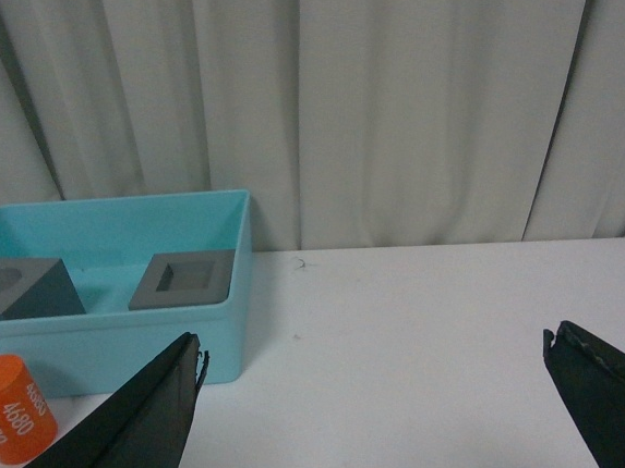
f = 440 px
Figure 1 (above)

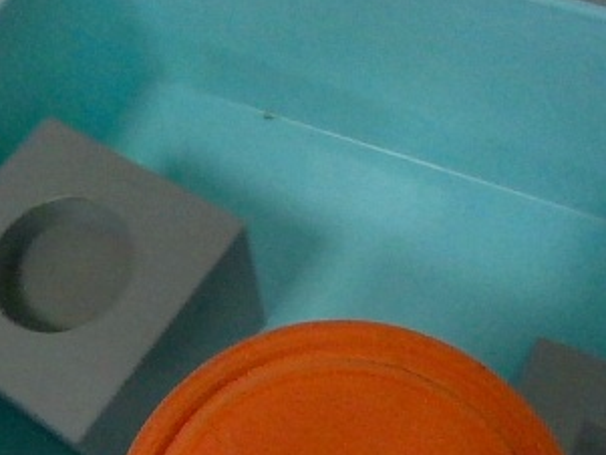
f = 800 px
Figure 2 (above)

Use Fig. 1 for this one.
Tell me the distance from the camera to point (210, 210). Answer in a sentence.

From the lens, point (210, 210) is about 57.0 cm away.

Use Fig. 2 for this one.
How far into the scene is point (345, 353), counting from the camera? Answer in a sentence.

Point (345, 353) appears at a camera distance of 7.6 cm.

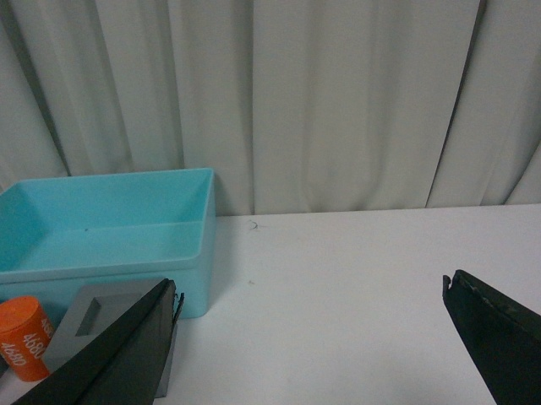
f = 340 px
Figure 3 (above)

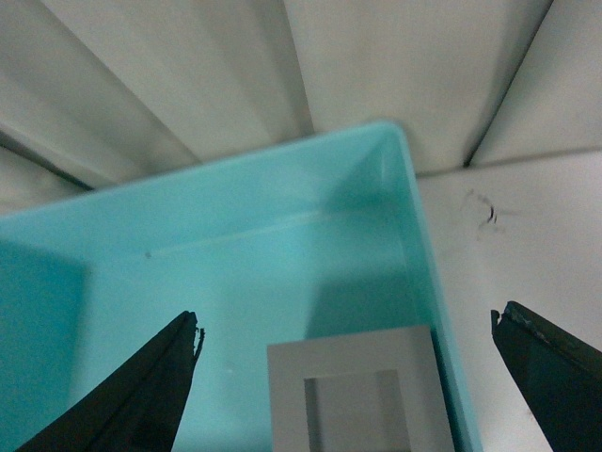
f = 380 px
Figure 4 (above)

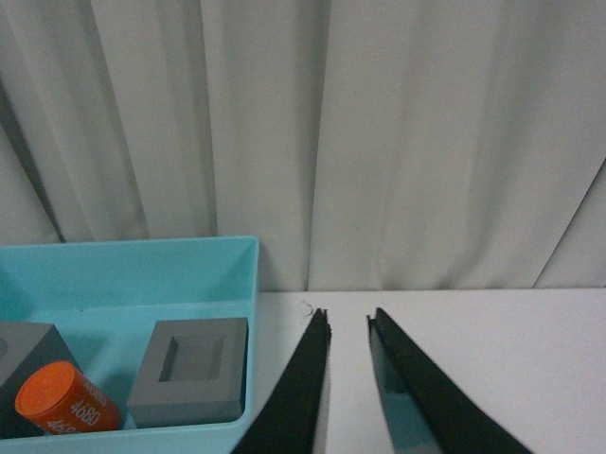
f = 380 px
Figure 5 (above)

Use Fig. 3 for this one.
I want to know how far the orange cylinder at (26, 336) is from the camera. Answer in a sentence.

From the look of it, the orange cylinder at (26, 336) is 32.4 cm from the camera.

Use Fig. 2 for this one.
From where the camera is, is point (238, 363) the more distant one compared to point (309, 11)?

No.

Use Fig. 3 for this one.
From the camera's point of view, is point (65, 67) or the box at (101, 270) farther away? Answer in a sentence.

Out of the box at (101, 270) and point (65, 67), the one further from the camera is point (65, 67).

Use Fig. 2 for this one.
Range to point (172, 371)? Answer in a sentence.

The camera is separated from point (172, 371) by 26.6 cm.

